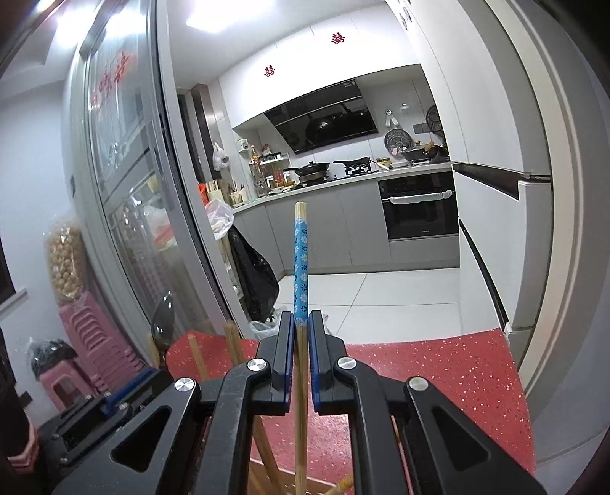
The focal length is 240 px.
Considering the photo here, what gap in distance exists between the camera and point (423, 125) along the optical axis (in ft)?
5.139

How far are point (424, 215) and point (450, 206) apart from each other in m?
0.209

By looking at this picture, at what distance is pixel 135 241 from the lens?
0.662m

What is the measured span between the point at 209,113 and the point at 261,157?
0.791 metres

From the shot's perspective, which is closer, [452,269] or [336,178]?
[452,269]

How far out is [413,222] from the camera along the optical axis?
1.530 metres

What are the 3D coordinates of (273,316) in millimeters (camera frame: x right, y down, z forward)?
(-94, 213, 870)

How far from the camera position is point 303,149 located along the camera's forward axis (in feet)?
7.096

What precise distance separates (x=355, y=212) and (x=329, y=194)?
0.243 m

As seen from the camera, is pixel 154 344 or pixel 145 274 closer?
pixel 154 344

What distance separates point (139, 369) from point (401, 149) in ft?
8.540

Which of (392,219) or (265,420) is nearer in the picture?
(265,420)

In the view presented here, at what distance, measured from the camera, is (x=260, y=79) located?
164.5 centimetres

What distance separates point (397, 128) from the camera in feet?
5.540

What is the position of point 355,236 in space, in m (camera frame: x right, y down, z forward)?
(0.445, -0.186, 1.802)

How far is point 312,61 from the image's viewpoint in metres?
1.382

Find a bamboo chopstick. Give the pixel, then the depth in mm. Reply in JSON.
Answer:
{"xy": [301, 266], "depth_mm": 145}

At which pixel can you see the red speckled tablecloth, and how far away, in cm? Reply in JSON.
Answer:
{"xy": [438, 373], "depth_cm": 27.5}

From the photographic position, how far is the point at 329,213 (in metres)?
1.820
